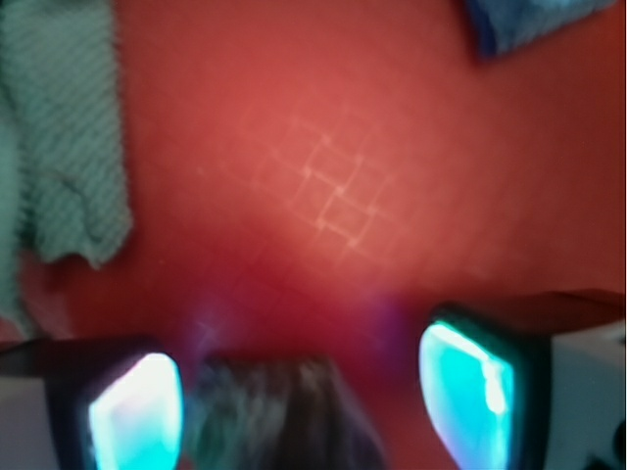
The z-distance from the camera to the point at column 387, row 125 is 0.072 metres.
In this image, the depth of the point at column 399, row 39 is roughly 0.073 metres.
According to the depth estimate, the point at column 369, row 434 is 0.072 metres from the camera.
